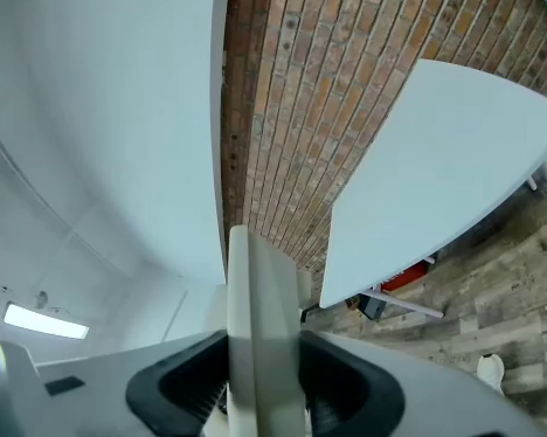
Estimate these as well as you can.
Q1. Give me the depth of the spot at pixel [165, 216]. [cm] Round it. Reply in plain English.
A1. About 139 cm from the camera.

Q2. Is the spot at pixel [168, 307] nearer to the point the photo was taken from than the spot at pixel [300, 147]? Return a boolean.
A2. False

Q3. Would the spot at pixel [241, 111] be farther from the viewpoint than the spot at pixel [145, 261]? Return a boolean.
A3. False

